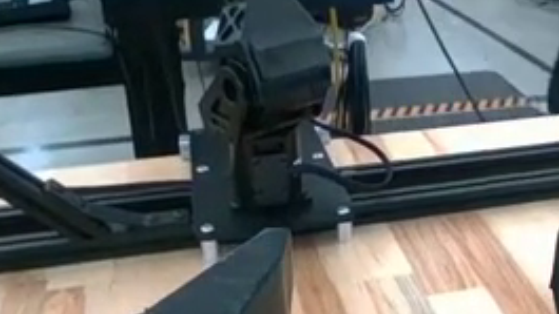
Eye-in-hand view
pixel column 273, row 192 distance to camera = 55.6 centimetres
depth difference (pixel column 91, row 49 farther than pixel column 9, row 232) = 37.4 centimetres
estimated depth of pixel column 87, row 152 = 267.7 centimetres
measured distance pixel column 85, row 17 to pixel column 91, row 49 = 10.8 centimetres
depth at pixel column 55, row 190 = 54.5 centimetres
